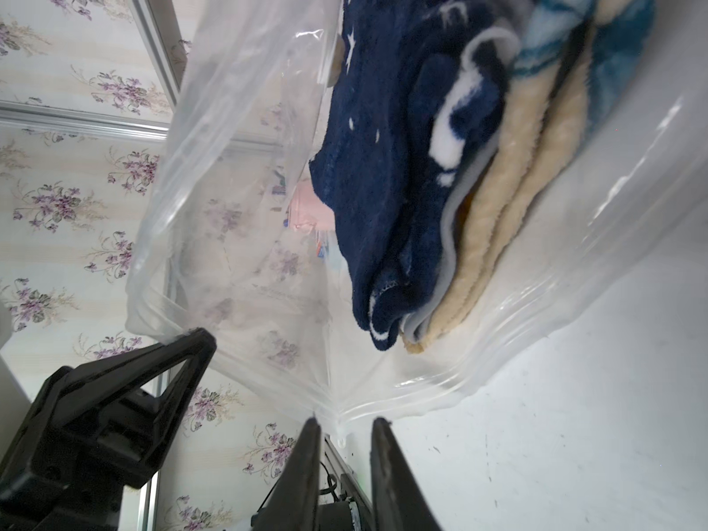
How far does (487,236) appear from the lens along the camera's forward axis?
17.1cm

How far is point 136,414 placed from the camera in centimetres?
18.1

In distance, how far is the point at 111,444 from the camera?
0.532 feet

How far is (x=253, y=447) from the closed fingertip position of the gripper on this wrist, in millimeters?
737

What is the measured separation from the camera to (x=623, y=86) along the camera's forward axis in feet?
0.38

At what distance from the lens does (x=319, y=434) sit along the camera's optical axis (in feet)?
0.33

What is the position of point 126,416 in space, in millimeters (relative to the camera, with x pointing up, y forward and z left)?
(-87, 176, 141)

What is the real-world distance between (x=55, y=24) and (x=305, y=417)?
823mm

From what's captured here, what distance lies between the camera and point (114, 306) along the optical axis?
0.68 m

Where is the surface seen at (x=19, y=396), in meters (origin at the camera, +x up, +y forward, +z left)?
(-0.071, 0.163, 0.196)

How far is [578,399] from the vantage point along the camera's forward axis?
14.7 centimetres

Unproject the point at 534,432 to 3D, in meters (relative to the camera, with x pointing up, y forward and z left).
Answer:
(-0.085, 0.168, -0.098)

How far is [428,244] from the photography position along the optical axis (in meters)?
0.18

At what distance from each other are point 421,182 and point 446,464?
0.21 m

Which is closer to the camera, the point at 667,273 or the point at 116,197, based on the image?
the point at 667,273

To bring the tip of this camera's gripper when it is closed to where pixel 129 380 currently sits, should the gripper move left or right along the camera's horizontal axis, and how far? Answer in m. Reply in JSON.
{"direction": "left", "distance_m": 0.130}

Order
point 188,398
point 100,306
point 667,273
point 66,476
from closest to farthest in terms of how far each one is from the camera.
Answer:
point 667,273, point 66,476, point 188,398, point 100,306

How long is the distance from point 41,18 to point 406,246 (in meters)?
0.80

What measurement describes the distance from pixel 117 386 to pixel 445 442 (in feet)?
0.77

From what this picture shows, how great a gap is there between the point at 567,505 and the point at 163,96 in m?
0.91

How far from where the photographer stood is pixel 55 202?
685 mm

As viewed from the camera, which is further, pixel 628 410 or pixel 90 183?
pixel 90 183

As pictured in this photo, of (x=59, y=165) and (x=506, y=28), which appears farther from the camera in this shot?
(x=59, y=165)

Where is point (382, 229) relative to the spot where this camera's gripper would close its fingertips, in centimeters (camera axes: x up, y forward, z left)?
(7.1, 9.4, -2.2)

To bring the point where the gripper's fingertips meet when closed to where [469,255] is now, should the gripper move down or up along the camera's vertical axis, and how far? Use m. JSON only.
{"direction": "up", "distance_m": 0.056}

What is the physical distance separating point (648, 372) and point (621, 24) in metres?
0.12

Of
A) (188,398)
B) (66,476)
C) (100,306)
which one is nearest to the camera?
(66,476)
